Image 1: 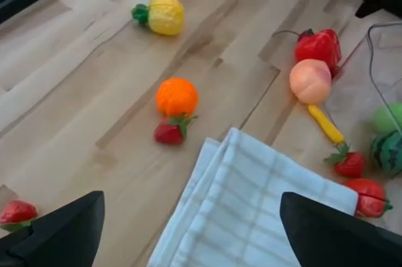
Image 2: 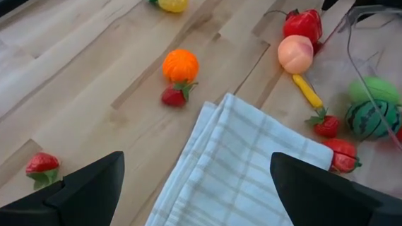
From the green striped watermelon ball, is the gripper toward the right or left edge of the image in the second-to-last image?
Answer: left
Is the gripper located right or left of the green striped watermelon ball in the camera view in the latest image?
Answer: left
